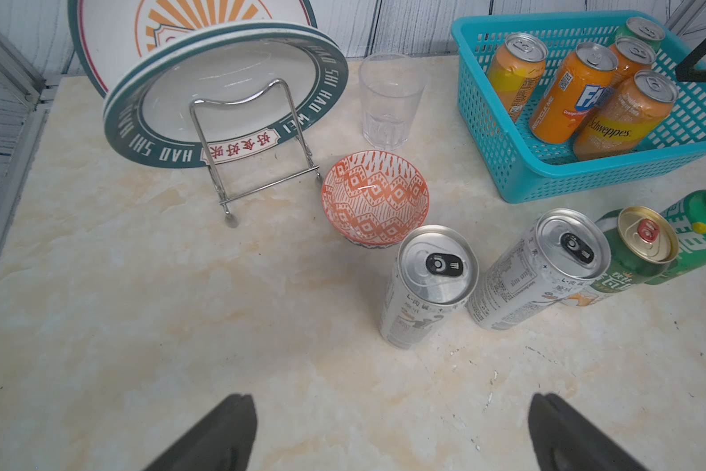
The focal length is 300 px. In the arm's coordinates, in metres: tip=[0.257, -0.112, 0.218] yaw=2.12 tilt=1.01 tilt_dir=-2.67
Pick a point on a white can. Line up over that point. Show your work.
White can: at (558, 258)
Spot straight below the gripper: (357, 414)
Error right in the image ≈ 0.129 m
Error up in the image ≈ 0.085 m
Image right, in the arm's axes = (cos(yaw), sin(yaw)) = (cos(2.12), sin(2.12)) = (-0.522, 0.853)
Image up, in the arm's axes = (-sin(yaw), cos(yaw)) = (-0.853, -0.522)
Move = error right · image right + error up · image up = 0.129 · (-0.522, 0.853) + 0.085 · (-0.853, -0.522) = (-0.140, 0.066) m
New position = tip + move = (0.257, -0.112) + (-0.140, 0.066) = (0.117, -0.046) m
Distance to move = √((-0.140)² + 0.066²) = 0.155 m
Lined up before the move (within 0.02 m)? 0.155 ≥ 0.02, so no
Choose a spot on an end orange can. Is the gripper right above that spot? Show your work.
End orange can: at (585, 73)
Spot straight below the gripper: (357, 414)
Error right in the image ≈ 0.254 m
Error up in the image ≈ 0.334 m
Image right, in the arm's axes = (cos(yaw), sin(yaw)) = (cos(2.12), sin(2.12)) = (-0.522, 0.853)
Image up, in the arm's axes = (-sin(yaw), cos(yaw)) = (-0.853, -0.522)
Move = error right · image right + error up · image up = 0.254 · (-0.522, 0.853) + 0.334 · (-0.853, -0.522) = (-0.417, 0.042) m
New position = tip + move = (0.257, -0.112) + (-0.417, 0.042) = (-0.160, -0.070) m
Distance to move = √((-0.417)² + 0.042²) = 0.419 m
Lined up (within 0.02 m)? 0.419 ≥ 0.02, so no
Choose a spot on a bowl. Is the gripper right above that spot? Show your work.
Bowl: at (374, 188)
Spot straight below the gripper: (357, 414)
Error right in the image ≈ 0.011 m
Error up in the image ≈ 0.224 m
Image right, in the arm's axes = (cos(yaw), sin(yaw)) = (cos(2.12), sin(2.12)) = (-0.522, 0.853)
Image up, in the arm's axes = (-sin(yaw), cos(yaw)) = (-0.853, -0.522)
Move = error right · image right + error up · image up = 0.011 · (-0.522, 0.853) + 0.224 · (-0.853, -0.522) = (-0.197, -0.108) m
New position = tip + move = (0.257, -0.112) + (-0.197, -0.108) = (0.060, -0.220) m
Distance to move = √((-0.197)² + (-0.108)²) = 0.225 m
Lined up (within 0.02 m)? 0.225 ≥ 0.02, so no
